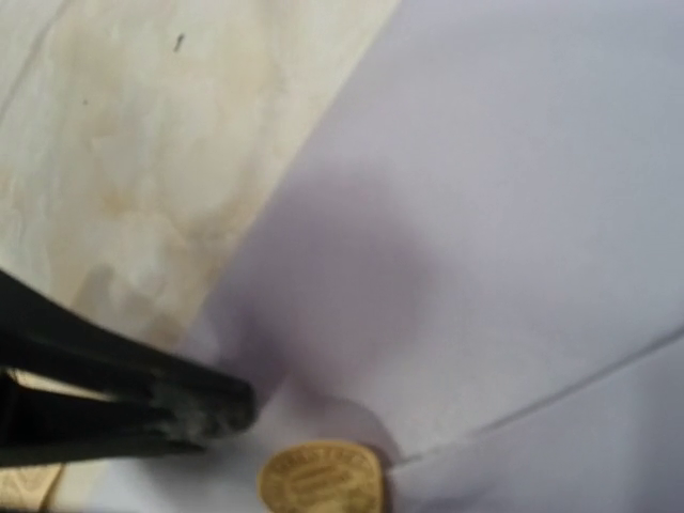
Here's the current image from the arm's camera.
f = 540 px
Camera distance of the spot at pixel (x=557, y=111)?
82 mm
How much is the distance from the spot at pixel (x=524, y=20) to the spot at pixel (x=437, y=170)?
30 mm
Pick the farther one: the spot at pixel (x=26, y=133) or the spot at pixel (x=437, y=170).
the spot at pixel (x=26, y=133)
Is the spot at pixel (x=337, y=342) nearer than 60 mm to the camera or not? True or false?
false
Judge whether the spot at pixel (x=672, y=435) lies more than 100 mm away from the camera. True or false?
false
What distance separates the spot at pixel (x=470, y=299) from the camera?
88 mm
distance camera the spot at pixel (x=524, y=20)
85 mm
